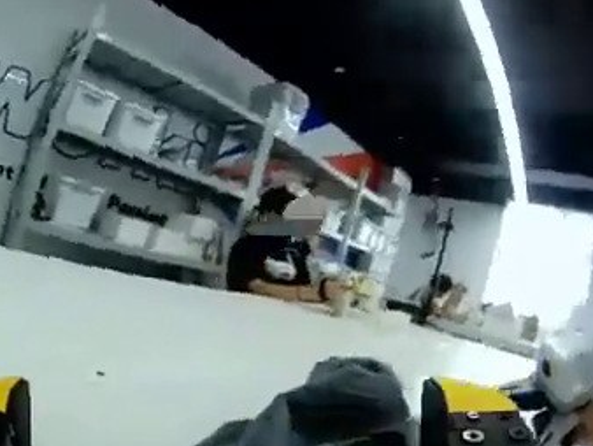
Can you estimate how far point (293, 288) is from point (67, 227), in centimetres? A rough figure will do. 136 centimetres.
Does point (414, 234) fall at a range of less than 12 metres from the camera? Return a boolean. True
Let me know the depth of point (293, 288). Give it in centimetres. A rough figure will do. 151 centimetres.
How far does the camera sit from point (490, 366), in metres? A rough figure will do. 1.14 metres.
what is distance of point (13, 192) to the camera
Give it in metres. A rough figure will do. 1.93 metres.
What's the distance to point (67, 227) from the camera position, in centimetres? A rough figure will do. 185 centimetres.
